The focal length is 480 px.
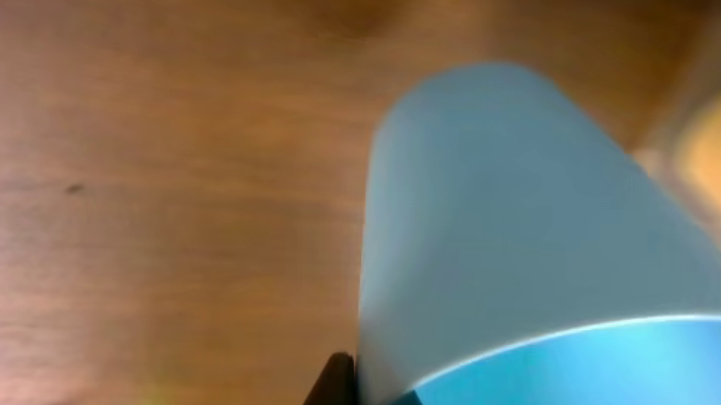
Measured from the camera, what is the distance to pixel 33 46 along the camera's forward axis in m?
0.16

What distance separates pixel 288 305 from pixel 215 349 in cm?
4.6

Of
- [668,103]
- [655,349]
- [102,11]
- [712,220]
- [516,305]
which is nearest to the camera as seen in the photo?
[516,305]

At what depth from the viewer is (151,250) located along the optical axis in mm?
203

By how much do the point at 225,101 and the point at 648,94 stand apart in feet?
0.56

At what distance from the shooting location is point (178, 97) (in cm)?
17.1

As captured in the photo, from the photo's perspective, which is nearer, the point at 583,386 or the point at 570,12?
the point at 583,386

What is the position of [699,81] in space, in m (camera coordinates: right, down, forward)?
(0.141, -0.050, 0.194)

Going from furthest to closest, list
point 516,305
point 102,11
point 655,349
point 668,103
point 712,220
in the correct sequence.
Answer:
point 712,220 > point 668,103 > point 102,11 > point 655,349 > point 516,305

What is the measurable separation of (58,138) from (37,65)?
2.7cm

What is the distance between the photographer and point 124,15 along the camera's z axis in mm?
155

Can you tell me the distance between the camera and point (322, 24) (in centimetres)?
16.4

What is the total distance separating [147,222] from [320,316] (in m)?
0.09

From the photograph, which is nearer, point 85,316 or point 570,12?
point 570,12

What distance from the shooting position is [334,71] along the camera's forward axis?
0.569 feet

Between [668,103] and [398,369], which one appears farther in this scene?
[668,103]

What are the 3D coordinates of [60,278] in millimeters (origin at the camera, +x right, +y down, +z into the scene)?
(-128, 32, 205)

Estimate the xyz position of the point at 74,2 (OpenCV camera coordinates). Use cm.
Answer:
(-9.0, -6.3, 15.1)

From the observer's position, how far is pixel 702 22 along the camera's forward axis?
181 mm

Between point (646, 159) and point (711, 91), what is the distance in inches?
1.43

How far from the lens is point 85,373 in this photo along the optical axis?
23.6 centimetres

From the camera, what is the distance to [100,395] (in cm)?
24.5

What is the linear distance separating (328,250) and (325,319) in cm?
4.3
